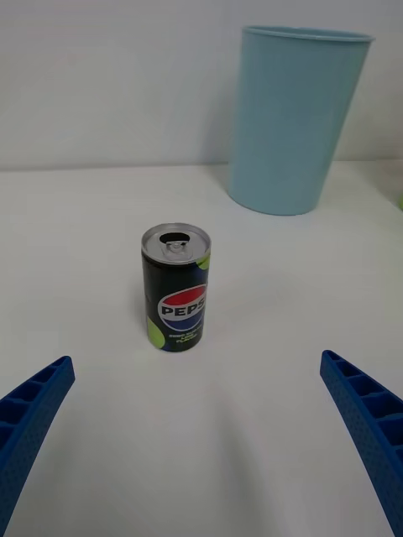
Operator: Work out how far the can at (175, 287) is from the light blue bin at (296, 118). (in centimetres) Just the number.
Robot: 29.2
Operator: The light blue bin at (296, 118) less wide than 8 cm?
Robot: No.
Operator: To grasp the can at (175, 287), what opening width is needed (centimetres)? Just the number.
Robot: 4.9
Operator: Give an estimate of the overall length of the light blue bin at (296, 118). (in centimetres) Just the number.
Robot: 26.4
Operator: Measure the can at (175, 287) for me, longest side. (in centimetres) Just the number.
Robot: 10.9
